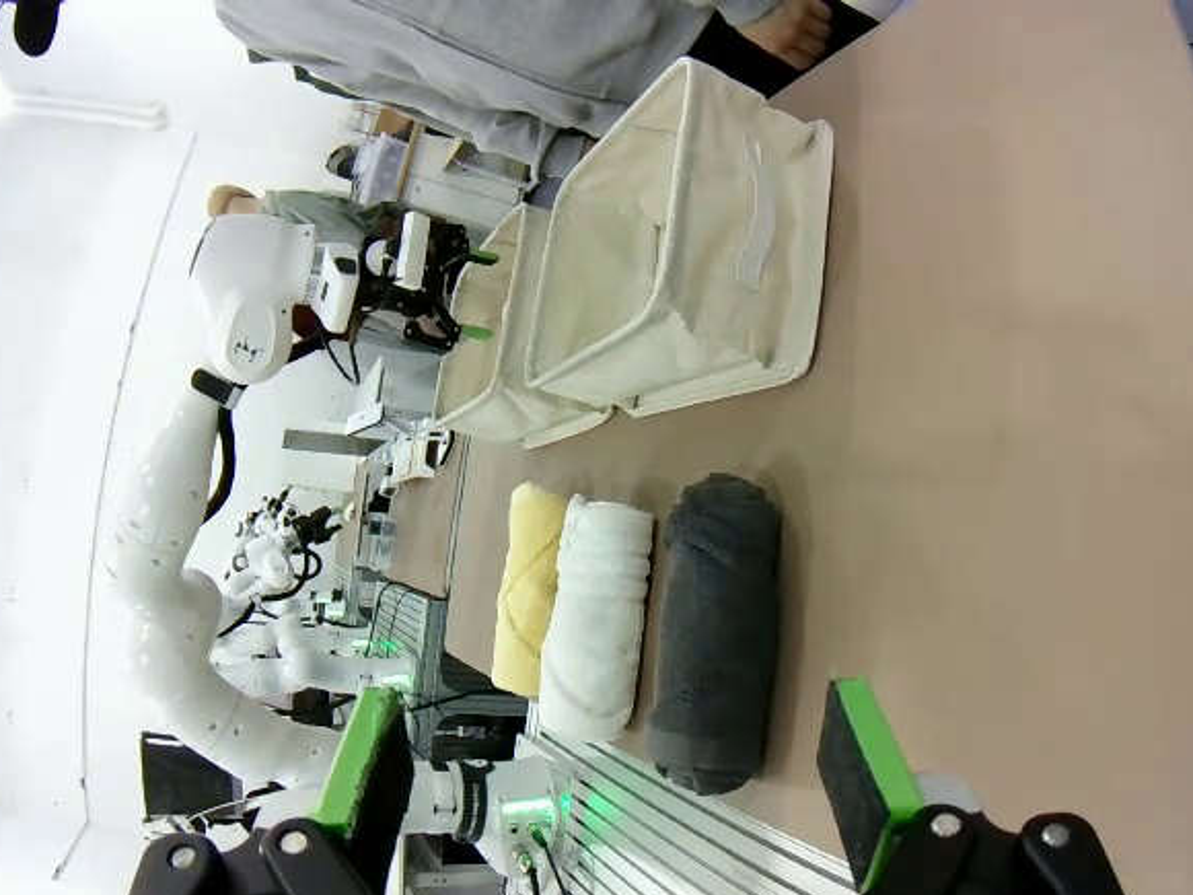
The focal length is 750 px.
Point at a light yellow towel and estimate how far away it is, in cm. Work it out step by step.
Position in the image: (525, 587)
Edges: (513, 692), (541, 488)
Size in pixels = sqrt((541 - 513)**2 + (692 - 488)**2) = 206 px
Real size ~ 22.0 cm
Depth = focal length * real size / size in pixels = 750 * 22.0 / 206 = 80.1 cm
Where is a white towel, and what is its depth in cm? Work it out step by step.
Position in the image: (597, 618)
Edges: (580, 740), (609, 503)
Size in pixels = sqrt((609 - 580)**2 + (740 - 503)**2) = 239 px
Real size ~ 20.7 cm
Depth = focal length * real size / size in pixels = 750 * 20.7 / 239 = 65.0 cm
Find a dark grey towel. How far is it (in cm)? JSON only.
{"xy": [716, 628], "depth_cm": 46.7}
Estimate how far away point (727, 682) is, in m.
0.464
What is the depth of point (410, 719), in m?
2.150
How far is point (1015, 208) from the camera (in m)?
0.364
